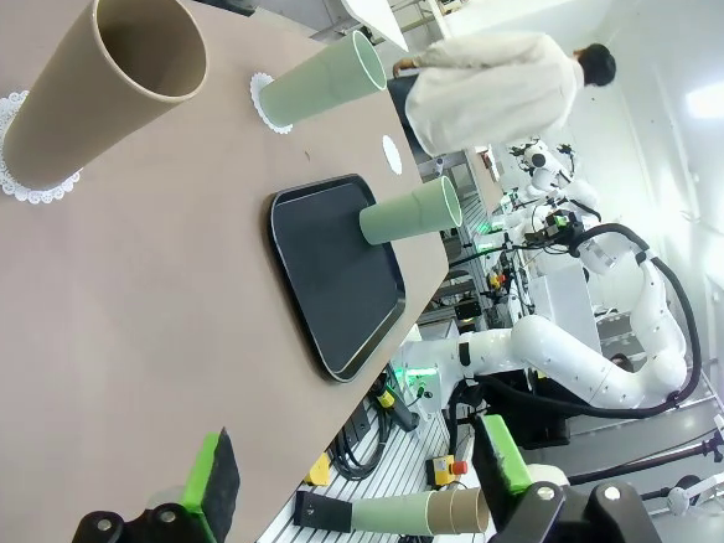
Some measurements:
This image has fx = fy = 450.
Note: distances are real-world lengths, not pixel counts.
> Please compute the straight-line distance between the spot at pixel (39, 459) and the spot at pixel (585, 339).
about 102.9 in
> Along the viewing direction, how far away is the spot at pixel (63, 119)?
about 8.2 in
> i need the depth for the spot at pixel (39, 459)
about 8.9 in
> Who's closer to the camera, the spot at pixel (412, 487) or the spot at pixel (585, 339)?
the spot at pixel (412, 487)
